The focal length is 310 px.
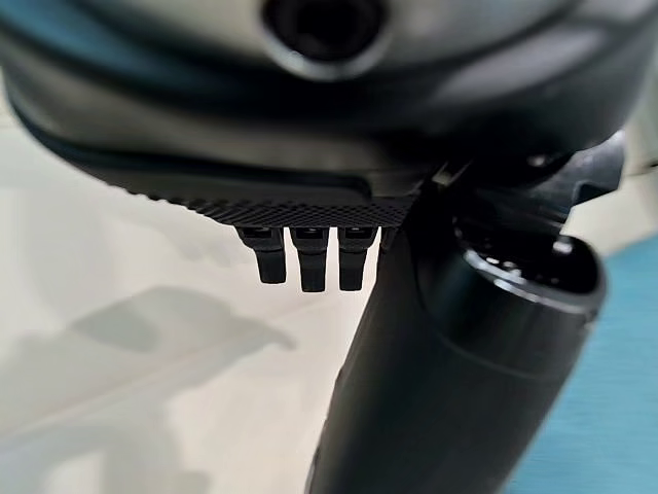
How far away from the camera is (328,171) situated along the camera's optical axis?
0.201 feet

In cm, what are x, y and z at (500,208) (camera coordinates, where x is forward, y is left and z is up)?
(6.2, -3.1, 1.0)

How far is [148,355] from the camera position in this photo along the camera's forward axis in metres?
0.24

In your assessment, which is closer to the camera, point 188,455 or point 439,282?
point 439,282

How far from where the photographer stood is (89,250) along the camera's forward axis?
9.04 inches

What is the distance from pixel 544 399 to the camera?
6.4cm

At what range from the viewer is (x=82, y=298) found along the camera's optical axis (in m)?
0.22

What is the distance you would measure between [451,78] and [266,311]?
0.28 m

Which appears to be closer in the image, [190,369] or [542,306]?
[542,306]

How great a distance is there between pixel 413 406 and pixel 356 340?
0.02 meters

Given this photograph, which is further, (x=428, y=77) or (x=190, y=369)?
(x=190, y=369)

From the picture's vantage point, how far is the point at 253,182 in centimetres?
6.6

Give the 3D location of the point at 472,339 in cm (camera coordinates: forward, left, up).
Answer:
(5.9, -2.4, -1.5)

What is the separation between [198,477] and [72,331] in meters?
0.14

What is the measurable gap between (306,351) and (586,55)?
306mm

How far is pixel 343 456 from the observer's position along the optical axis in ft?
0.30

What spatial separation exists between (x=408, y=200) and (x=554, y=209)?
30mm

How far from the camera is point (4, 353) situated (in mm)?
199

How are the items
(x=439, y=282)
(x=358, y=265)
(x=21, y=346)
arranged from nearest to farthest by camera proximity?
1. (x=439, y=282)
2. (x=358, y=265)
3. (x=21, y=346)

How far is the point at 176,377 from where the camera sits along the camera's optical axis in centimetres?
24.7

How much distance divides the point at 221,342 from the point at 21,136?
208mm

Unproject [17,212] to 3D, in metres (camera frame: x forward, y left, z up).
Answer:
(0.210, 0.222, 0.032)

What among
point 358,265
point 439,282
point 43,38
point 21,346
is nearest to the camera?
point 43,38
